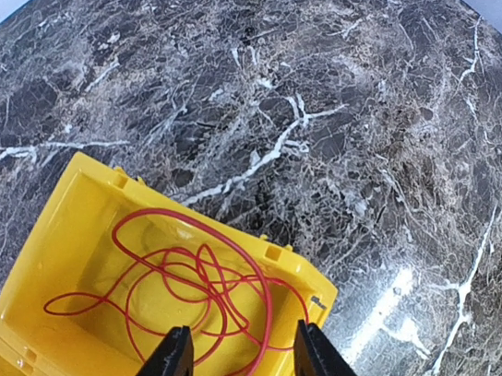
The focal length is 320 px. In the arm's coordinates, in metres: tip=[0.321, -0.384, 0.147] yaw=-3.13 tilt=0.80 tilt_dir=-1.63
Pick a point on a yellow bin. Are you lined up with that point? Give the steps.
Yellow bin: at (79, 352)
Where the gripper would land if lowered vertically: (231, 315)
Gap right in the image ≈ -0.095 m
Gap up in the image ≈ -0.029 m
Image right, in the arm's axes = (cos(yaw), sin(yaw)) = (cos(-3.13), sin(-3.13)) = (-1.000, -0.012)
Image up, in the arm's axes = (-sin(yaw), cos(yaw)) = (0.012, -1.000)
Move = gap right × image right + gap up × image up = -0.095 × (-1.000, -0.012) + (-0.029) × (0.012, -1.000) = (0.095, 0.030) m
Target = tip + move = (0.321, -0.384) + (0.095, 0.030) = (0.416, -0.354) m
Distance to move = √(0.095² + 0.030²) = 0.100 m
Lined up (within 0.02 m)? 0.100 ≥ 0.02, so no
